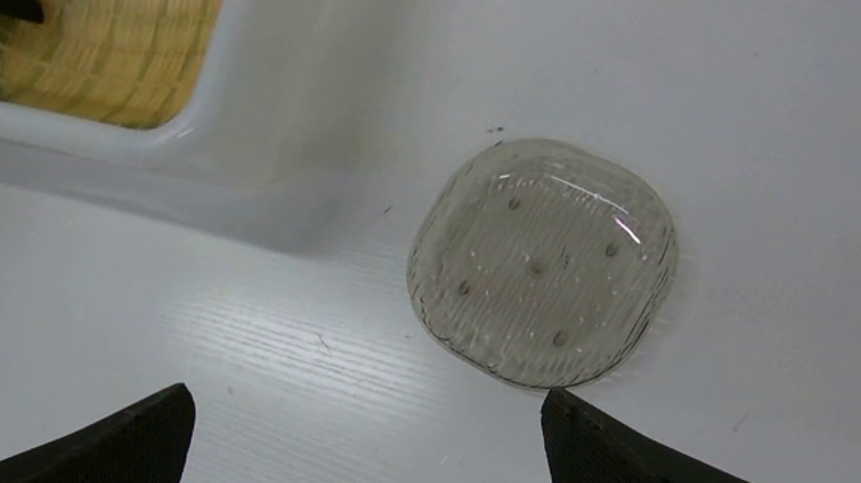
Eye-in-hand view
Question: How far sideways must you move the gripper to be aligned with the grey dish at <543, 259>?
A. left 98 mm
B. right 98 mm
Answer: B

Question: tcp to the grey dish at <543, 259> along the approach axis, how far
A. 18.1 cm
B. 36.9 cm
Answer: A

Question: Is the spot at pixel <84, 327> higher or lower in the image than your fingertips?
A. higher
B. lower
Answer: A

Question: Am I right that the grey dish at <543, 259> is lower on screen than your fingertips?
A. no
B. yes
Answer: A

